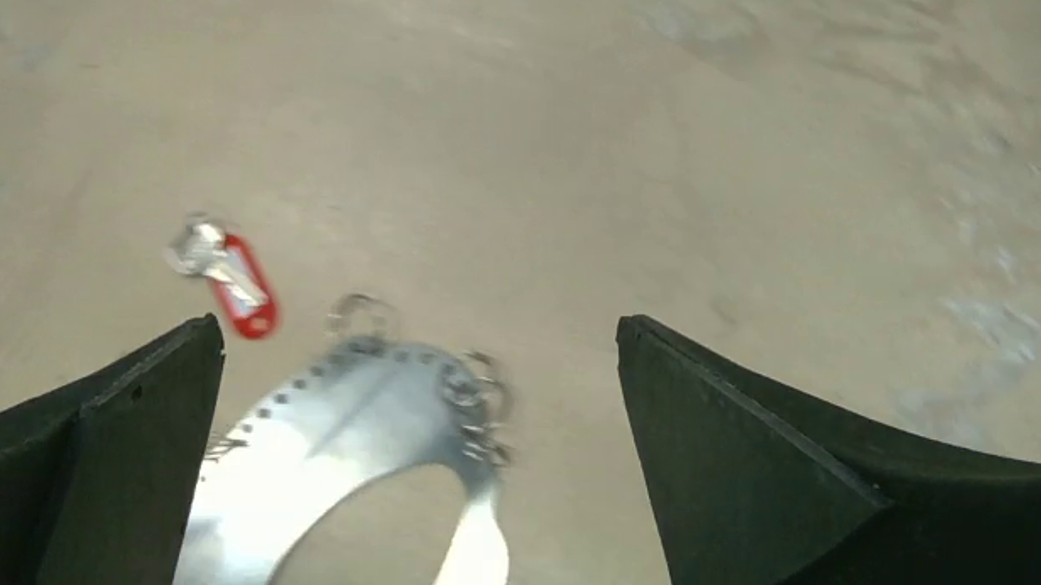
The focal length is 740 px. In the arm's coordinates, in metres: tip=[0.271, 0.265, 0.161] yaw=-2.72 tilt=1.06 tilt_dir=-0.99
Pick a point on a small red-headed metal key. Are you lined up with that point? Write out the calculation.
Small red-headed metal key: pixel (240, 288)
Spot straight below the gripper: (525, 338)
Error right in the picture: about -0.122 m
Error up in the picture: about 0.022 m
Picture right, in the arm's axes = (cos(yaw), sin(yaw)) = (cos(-2.72), sin(-2.72)) = (-0.912, -0.409)
Picture up, in the arm's axes = (-sin(yaw), cos(yaw)) = (0.409, -0.912)
Move = error right * picture right + error up * picture up = -0.122 * (-0.912, -0.409) + 0.022 * (0.409, -0.912) = (0.120, 0.030) m
New position = tip + move = (0.271, 0.265) + (0.120, 0.030) = (0.391, 0.295) m
Distance to move = sqrt(0.120^2 + 0.030^2) = 0.124 m
Lined up (within 0.02 m)? 0.124 >= 0.02, so no
